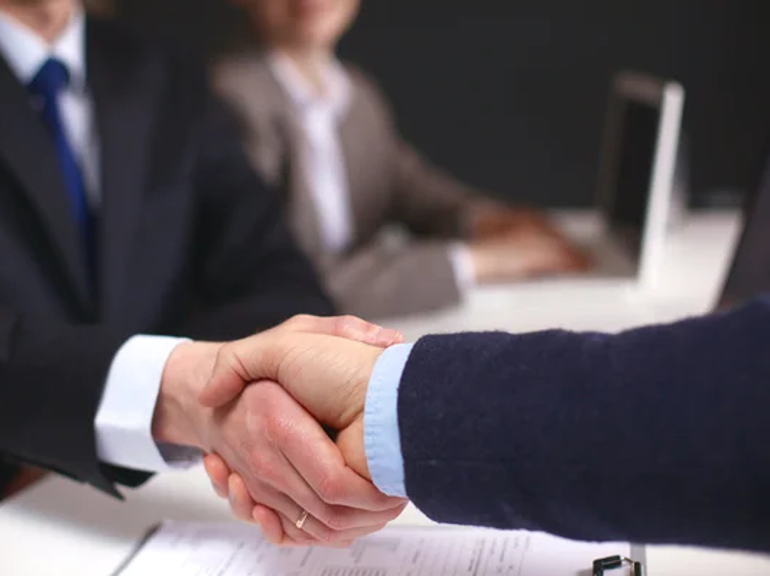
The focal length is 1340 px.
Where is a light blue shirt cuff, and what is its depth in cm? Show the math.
Position in the image: (386, 422)
Endpoints: (383, 492), (387, 348)
Size in pixels = √((387 - 383)² + (492 - 348)²) = 144 px
Real size ≈ 8.2 cm
Depth = focal length · real size / size in pixels = 1340 · 8.2 / 144 = 76.3 cm
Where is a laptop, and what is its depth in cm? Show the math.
Position in the image: (633, 185)
Endpoints: (607, 286), (656, 78)
Size in pixels = √((656 - 607)² + (286 - 78)²) = 214 px
Real size ≈ 21.6 cm
Depth = focal length · real size / size in pixels = 1340 · 21.6 / 214 = 135.3 cm
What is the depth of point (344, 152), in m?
1.534
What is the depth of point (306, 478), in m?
0.794
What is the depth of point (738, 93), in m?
1.893
